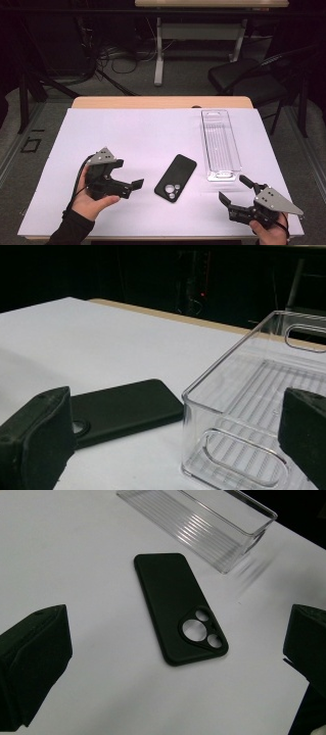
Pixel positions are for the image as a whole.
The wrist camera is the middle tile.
> What is the maximum extent of the case seen at (124, 410)? Report lengths in mm. Tell me briefly.
Taking its longest dimension, the case seen at (124, 410) measures about 105 mm.
